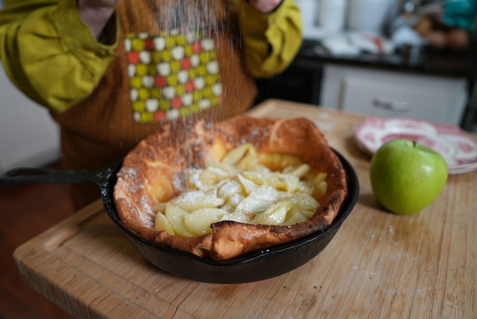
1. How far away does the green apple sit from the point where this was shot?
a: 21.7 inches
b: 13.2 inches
a
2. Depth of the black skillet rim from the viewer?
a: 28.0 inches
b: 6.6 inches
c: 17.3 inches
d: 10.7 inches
c
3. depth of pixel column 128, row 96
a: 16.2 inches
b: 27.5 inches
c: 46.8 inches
b
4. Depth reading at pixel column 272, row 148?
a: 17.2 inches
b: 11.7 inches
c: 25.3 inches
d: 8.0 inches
c
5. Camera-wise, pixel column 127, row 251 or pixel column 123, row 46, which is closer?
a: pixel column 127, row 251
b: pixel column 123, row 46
a
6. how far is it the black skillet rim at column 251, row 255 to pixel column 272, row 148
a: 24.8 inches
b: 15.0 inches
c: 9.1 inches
c
